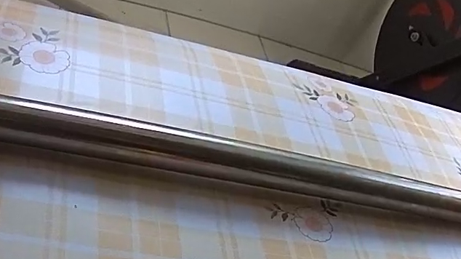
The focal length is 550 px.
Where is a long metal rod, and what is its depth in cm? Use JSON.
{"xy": [20, 122], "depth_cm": 30.5}
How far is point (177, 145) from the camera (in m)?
0.333
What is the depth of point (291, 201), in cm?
37.4
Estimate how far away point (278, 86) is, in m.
0.476
